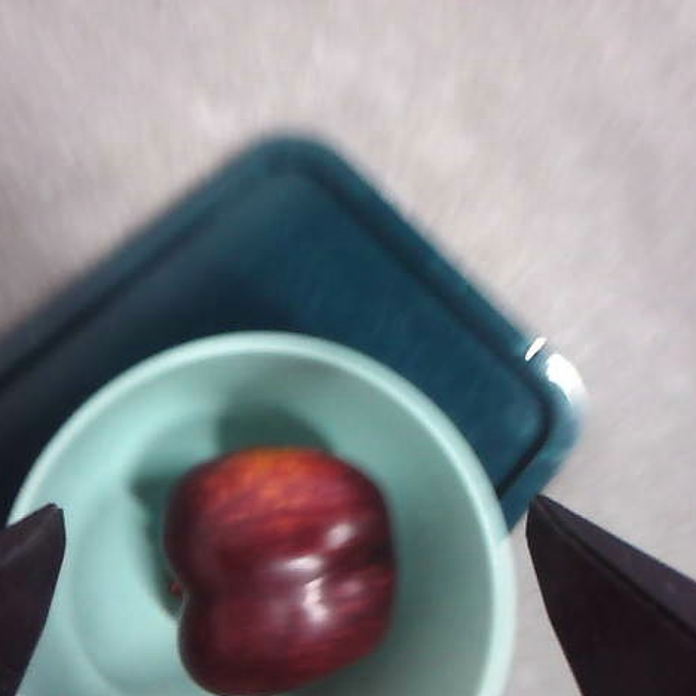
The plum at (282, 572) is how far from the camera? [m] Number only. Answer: 0.171
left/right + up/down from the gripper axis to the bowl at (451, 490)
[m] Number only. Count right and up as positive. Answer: [0.042, -0.031]
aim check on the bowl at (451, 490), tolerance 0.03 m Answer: no
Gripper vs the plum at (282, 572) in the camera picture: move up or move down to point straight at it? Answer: down
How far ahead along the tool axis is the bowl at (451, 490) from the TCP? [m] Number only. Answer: 0.060
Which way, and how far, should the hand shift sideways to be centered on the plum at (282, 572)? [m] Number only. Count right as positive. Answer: -0.005
